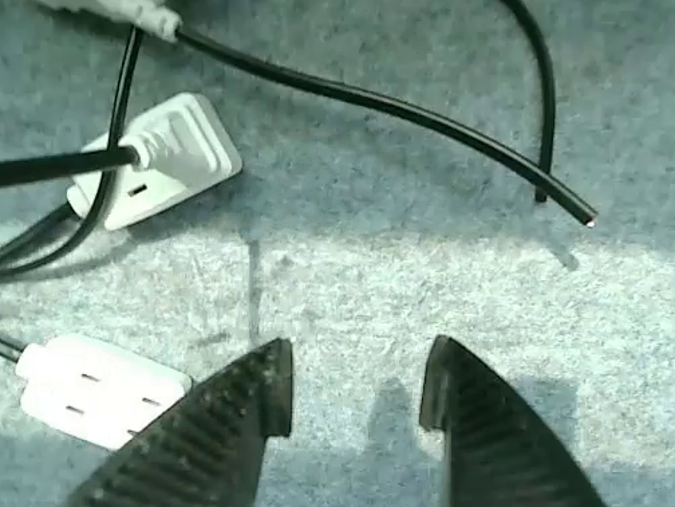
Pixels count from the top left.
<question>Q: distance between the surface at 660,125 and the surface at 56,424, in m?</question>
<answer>0.242 m</answer>
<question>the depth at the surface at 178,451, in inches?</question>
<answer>3.7 in</answer>
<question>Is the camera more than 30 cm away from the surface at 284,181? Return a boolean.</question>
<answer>False</answer>
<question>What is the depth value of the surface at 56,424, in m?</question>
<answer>0.229 m</answer>
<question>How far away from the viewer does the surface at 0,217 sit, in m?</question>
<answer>0.213 m</answer>
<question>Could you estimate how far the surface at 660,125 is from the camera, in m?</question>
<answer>0.207 m</answer>
